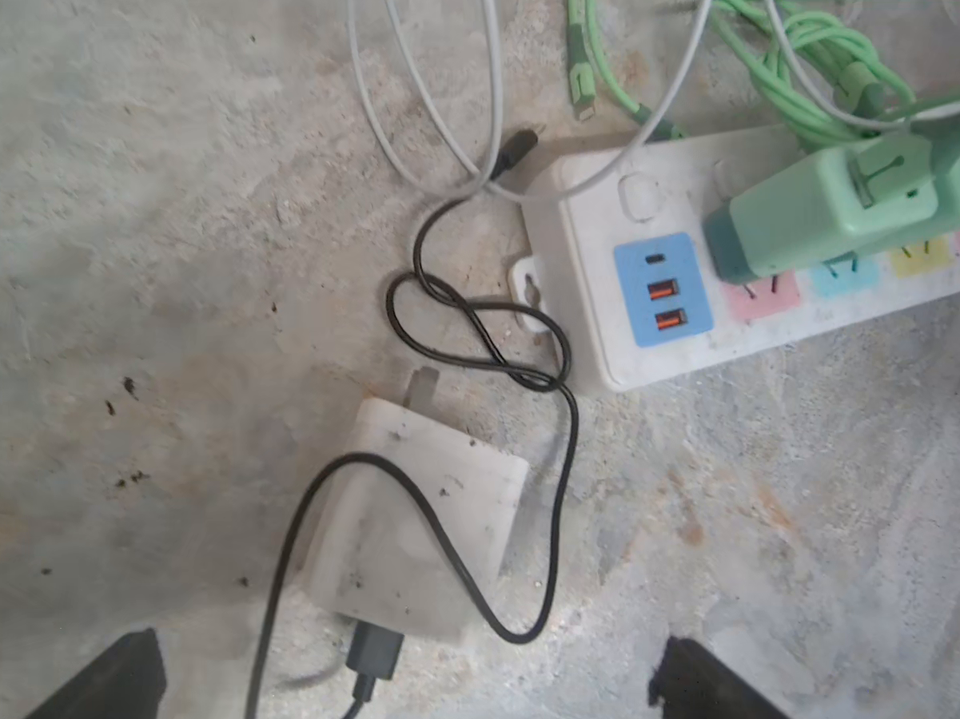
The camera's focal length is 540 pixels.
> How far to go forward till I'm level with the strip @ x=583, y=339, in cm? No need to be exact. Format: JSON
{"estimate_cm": 10}
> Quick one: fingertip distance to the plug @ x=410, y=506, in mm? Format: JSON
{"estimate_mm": 64}
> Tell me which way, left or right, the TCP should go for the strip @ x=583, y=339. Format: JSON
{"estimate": "right"}
